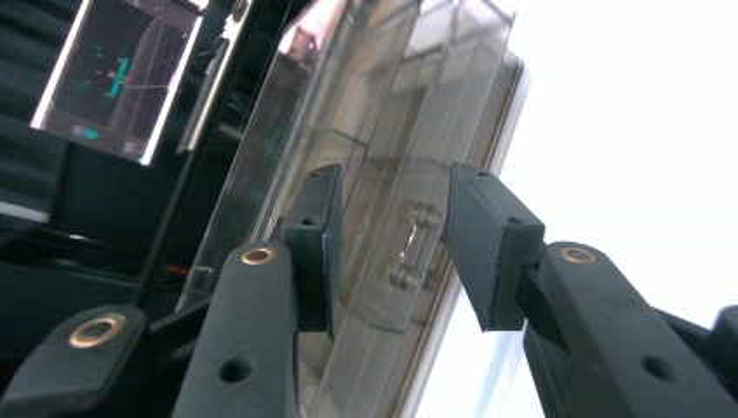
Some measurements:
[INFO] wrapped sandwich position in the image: wrapped sandwich not visible
[INFO] point (126,237) camera depth: 1.38 m
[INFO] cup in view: no
[INFO] point (174,124) depth estimate: 1.44 m
[INFO] pixel of the small drawer handle: (409,249)
